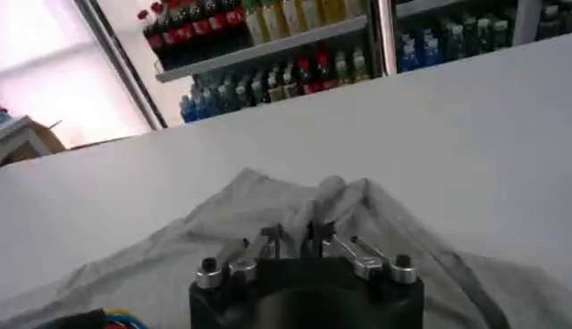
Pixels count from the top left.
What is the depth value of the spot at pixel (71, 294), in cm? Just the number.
25.3
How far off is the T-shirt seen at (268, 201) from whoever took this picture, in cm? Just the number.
27.8
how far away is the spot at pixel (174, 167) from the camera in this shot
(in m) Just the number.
0.390
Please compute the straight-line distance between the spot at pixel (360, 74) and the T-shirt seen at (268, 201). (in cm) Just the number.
100.4
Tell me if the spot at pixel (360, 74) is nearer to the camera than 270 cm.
Yes.
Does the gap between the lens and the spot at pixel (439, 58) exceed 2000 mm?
No.
